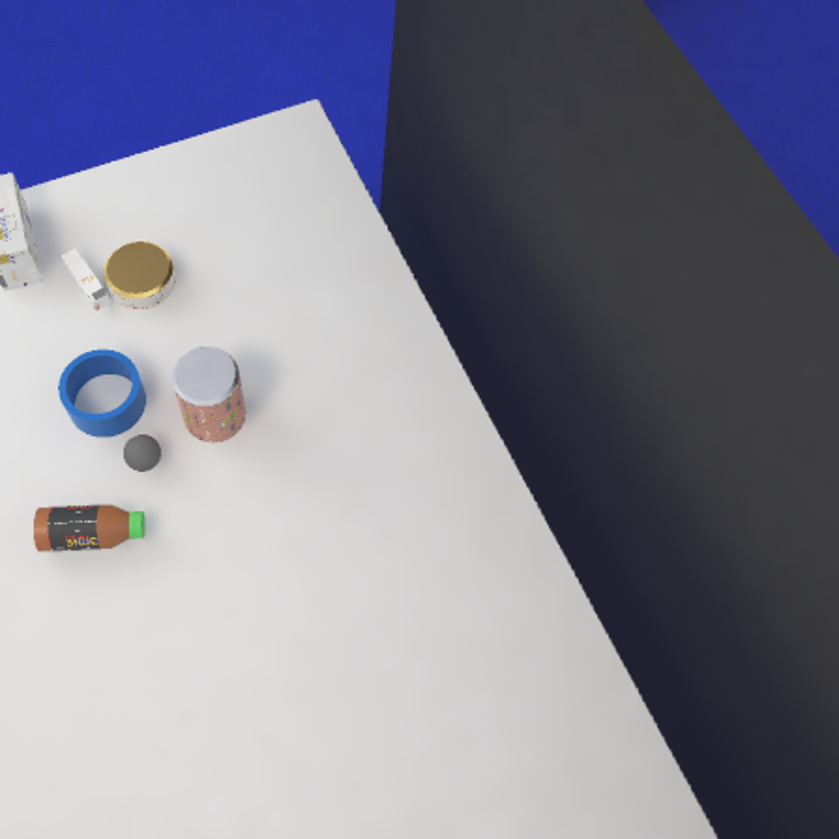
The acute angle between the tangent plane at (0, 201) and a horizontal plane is 0°.
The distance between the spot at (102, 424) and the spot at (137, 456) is 6 cm.
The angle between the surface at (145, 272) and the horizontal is 0°.
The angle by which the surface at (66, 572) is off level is 0°.
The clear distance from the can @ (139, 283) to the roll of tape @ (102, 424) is 8 cm.
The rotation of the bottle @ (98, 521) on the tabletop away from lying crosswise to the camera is 5°.
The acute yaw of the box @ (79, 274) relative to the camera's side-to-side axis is 54°.
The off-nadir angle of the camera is 25°.
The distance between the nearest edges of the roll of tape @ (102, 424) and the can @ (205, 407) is 5 cm.
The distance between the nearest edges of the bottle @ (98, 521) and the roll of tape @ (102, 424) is 9 cm.
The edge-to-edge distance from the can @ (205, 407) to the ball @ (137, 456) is 4 cm.
